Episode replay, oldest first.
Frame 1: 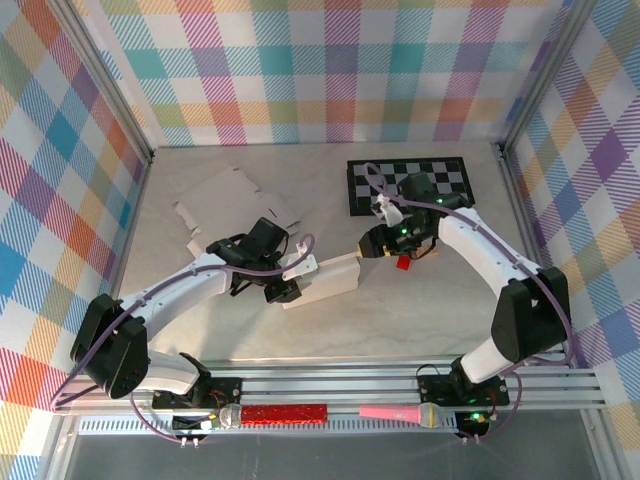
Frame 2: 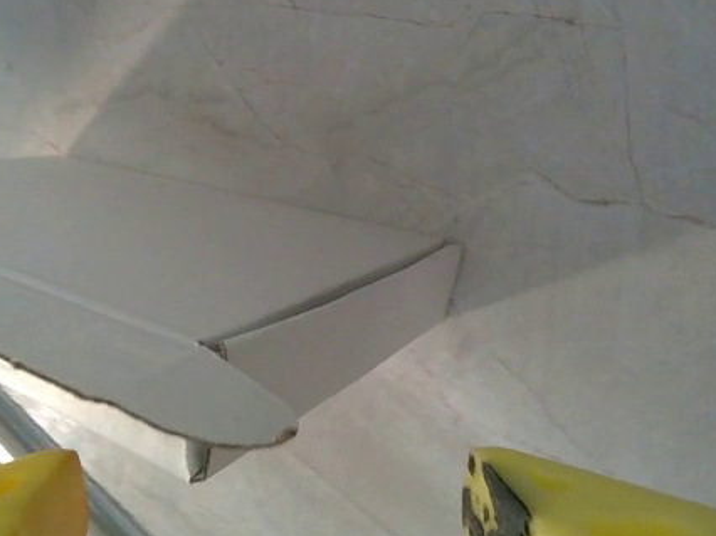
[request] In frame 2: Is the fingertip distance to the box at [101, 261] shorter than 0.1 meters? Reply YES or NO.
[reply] YES.
